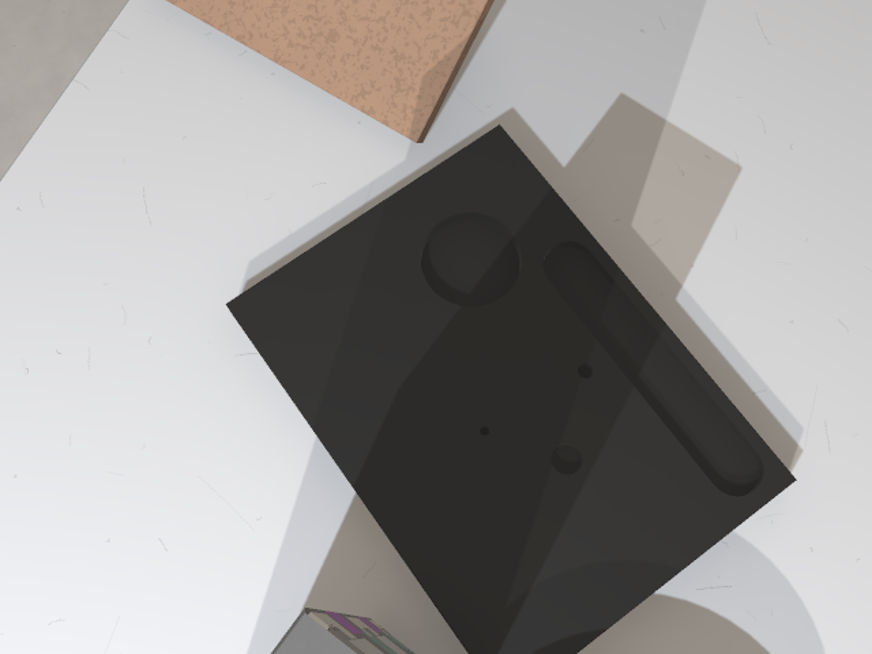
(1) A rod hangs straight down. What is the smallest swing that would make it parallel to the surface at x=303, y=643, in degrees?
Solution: 90°
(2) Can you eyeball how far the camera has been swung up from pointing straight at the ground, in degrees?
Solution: 17°
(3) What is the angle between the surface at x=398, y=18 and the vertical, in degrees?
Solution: 58°
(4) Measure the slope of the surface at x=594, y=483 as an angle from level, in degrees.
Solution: 0°
